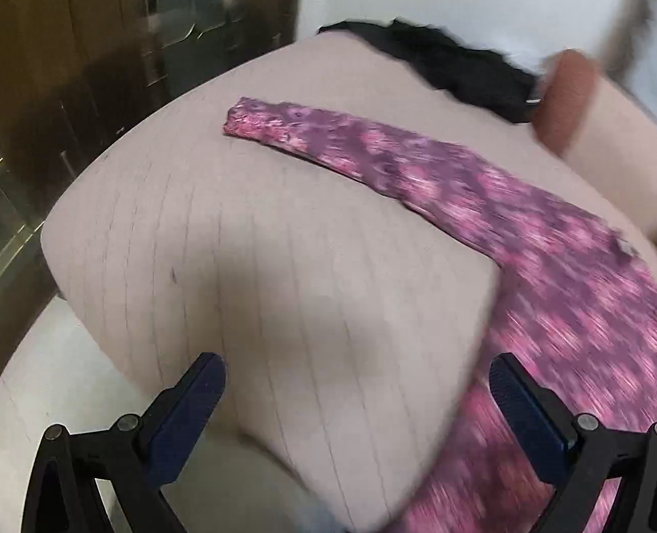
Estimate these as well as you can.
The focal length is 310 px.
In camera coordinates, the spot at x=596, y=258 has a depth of 12.5 inches.
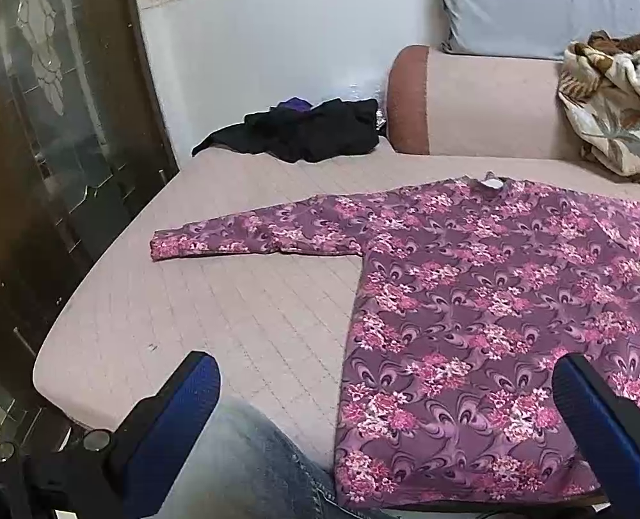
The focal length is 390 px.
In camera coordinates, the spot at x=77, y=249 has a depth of 37.9 inches.
